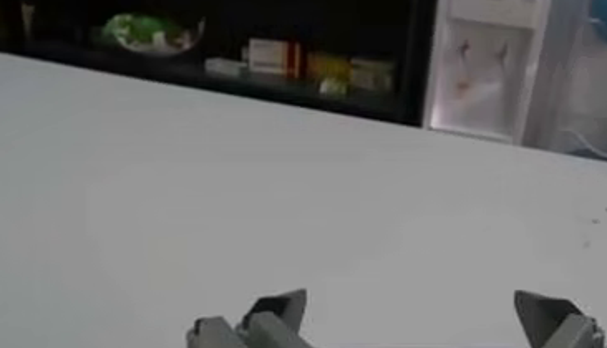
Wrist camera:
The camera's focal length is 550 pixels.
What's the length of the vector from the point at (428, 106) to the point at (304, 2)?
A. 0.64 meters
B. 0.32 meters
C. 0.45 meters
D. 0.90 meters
A
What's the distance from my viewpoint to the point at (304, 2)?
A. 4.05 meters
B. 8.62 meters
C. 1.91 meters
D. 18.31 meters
C
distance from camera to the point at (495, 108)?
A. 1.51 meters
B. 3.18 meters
A
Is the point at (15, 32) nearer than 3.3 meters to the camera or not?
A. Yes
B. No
A
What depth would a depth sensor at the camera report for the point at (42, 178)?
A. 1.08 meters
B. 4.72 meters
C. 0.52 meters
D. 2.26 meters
C
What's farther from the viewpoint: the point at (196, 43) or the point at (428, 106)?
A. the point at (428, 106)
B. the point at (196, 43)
B
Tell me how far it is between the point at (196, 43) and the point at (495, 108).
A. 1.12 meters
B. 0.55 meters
A
